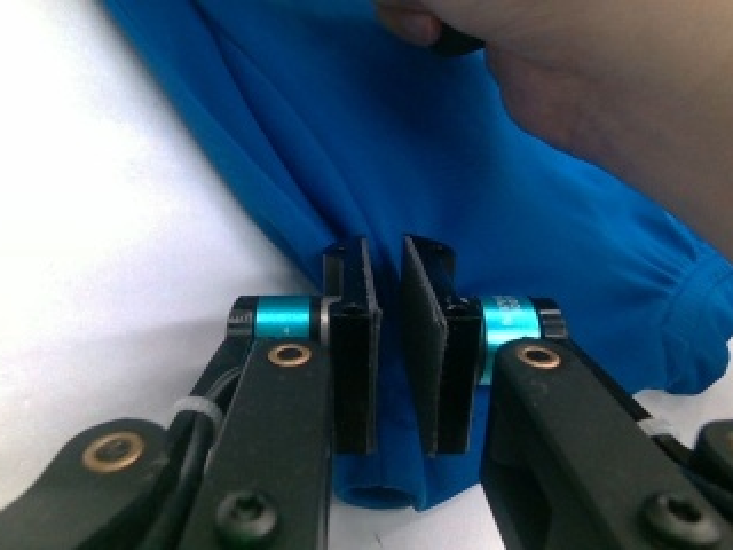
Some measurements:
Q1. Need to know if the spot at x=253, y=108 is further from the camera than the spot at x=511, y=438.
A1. yes

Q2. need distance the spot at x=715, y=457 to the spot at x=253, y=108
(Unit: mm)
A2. 108 mm

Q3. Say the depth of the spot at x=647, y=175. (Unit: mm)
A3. 109 mm

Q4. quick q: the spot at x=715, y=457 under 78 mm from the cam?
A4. yes

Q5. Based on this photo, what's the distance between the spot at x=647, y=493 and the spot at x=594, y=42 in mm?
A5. 81 mm

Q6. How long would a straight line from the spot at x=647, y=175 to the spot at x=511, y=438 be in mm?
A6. 71 mm

